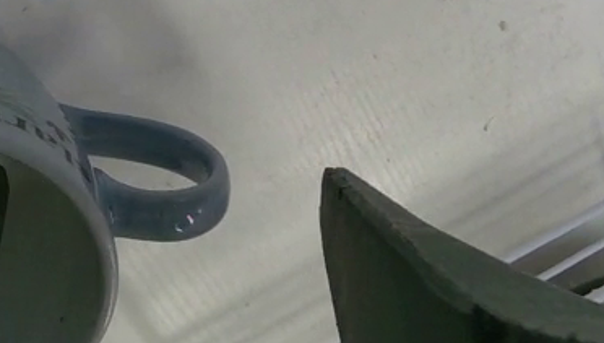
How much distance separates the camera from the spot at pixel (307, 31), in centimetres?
approx. 22 cm
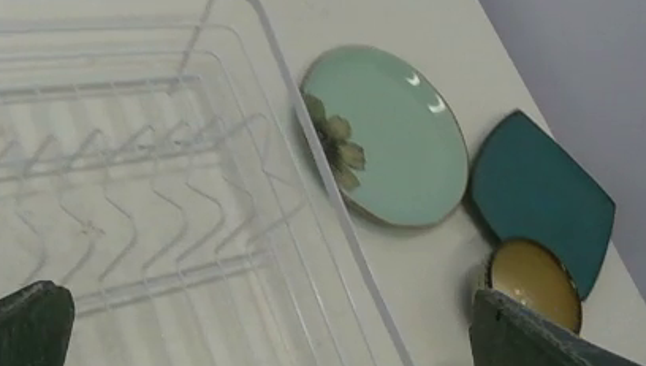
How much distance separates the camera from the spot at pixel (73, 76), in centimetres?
approx. 54 cm
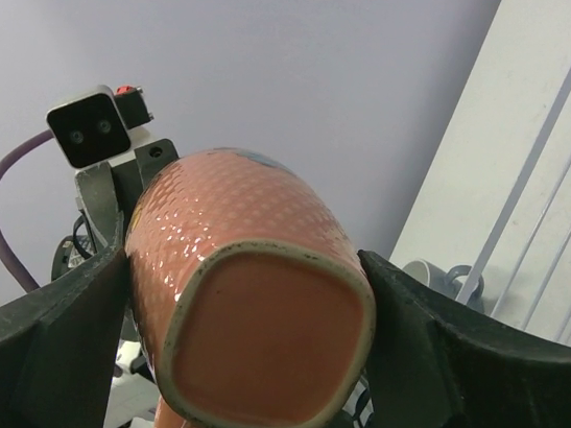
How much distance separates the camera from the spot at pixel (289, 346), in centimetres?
approx. 10 cm
